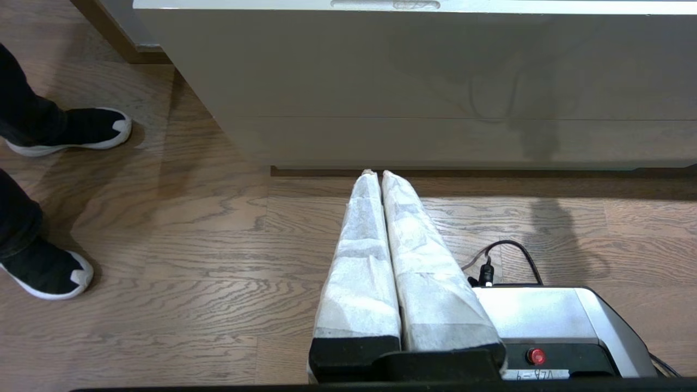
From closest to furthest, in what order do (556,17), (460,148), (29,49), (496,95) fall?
(556,17) < (496,95) < (460,148) < (29,49)

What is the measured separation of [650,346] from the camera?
87.1cm

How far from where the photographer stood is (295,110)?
62.0 cm

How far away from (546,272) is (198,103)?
1.076 meters

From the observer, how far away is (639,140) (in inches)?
29.31

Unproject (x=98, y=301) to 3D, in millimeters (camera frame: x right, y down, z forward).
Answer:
(-637, 253, 891)

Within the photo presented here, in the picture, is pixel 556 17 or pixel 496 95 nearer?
pixel 556 17

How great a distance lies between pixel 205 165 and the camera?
3.243ft

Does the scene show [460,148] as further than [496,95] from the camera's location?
Yes

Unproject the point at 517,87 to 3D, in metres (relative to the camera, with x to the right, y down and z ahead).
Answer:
(0.264, -0.179, 0.554)

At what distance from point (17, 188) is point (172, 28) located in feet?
2.219

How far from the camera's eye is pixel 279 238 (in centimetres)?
93.8

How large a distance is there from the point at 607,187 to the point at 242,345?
107.0 centimetres

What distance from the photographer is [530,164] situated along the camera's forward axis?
88.5 cm

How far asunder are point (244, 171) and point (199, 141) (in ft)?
0.531

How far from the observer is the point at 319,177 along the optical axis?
0.985 metres

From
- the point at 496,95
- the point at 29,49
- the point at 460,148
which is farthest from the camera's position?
the point at 29,49

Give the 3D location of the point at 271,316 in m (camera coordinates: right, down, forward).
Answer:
(-0.194, 0.287, 0.886)

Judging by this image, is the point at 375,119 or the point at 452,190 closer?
the point at 375,119

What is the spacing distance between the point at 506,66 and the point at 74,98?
1.177 metres

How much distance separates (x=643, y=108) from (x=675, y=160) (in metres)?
0.371

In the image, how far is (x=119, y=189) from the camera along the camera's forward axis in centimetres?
96.5

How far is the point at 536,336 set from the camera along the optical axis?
0.649m
